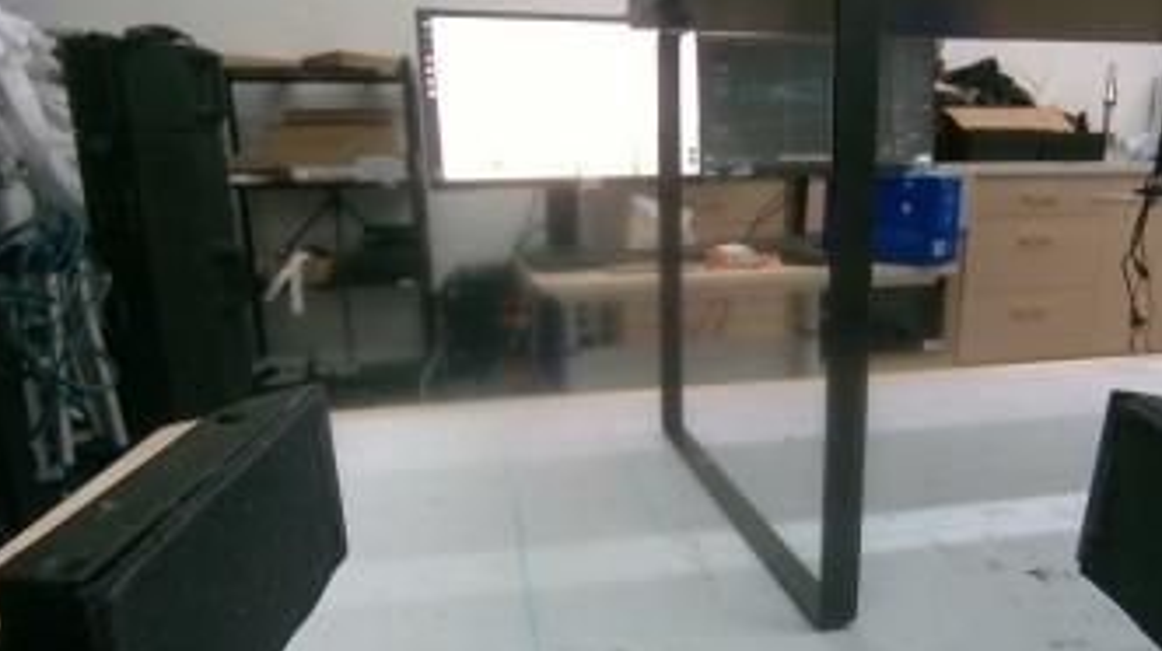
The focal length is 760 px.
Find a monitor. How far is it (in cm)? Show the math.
Pixel: (540, 78)
Edge pixels: (537, 15), (537, 180)
Size in pixels = 180 - 15 = 165 px
Actual size ≈ 33.9 cm
Distance from the camera = focal length * actual size / size in pixels = 760 * 33.9 / 165 = 156.1 cm
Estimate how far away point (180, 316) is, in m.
2.03
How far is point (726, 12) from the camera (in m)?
0.34
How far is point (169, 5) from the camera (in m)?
2.67
